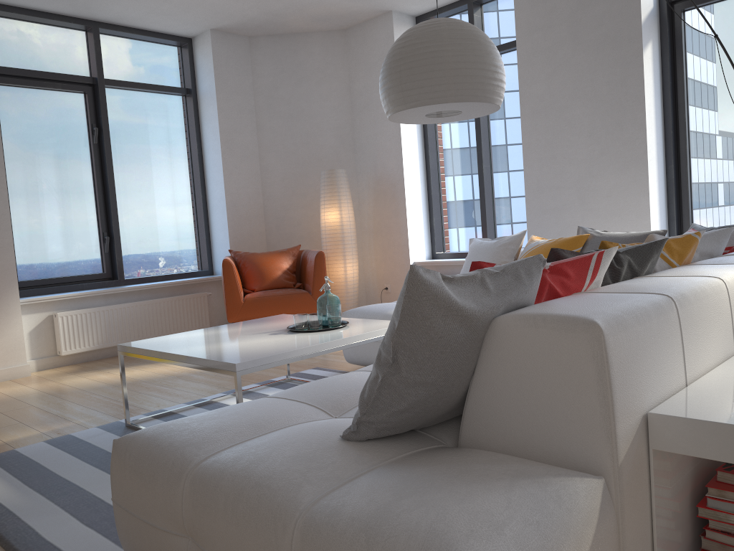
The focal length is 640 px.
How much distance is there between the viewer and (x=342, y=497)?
48.8 inches

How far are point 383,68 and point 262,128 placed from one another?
12.5 ft

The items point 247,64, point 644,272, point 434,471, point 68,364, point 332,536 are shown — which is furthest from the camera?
point 247,64

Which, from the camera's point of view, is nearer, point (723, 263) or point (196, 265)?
point (723, 263)

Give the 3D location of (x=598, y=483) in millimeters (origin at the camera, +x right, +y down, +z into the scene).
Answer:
(462, 415, 1267)

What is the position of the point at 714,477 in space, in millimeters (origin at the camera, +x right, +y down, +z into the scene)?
(843, 490, 1543)

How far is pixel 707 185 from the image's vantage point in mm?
4704

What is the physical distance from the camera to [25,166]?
5420 millimetres

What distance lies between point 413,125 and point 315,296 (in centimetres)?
204

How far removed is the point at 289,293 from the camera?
17.8ft

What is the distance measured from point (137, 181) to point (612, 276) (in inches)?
203

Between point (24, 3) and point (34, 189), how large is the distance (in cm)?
151

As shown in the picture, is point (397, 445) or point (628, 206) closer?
point (397, 445)

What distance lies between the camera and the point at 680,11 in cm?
467

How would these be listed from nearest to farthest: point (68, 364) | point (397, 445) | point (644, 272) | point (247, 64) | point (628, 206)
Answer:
point (397, 445)
point (644, 272)
point (628, 206)
point (68, 364)
point (247, 64)

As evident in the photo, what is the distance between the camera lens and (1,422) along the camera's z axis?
143 inches

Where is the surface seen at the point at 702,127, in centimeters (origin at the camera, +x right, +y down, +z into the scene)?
(247, -109, 469)

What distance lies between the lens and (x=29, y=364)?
4.99 metres

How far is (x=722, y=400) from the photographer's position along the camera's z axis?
1409 mm

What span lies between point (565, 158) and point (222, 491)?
14.0 ft

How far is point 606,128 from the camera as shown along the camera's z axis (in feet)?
15.5

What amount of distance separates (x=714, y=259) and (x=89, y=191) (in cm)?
519

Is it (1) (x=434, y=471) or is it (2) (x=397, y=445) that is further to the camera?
(2) (x=397, y=445)
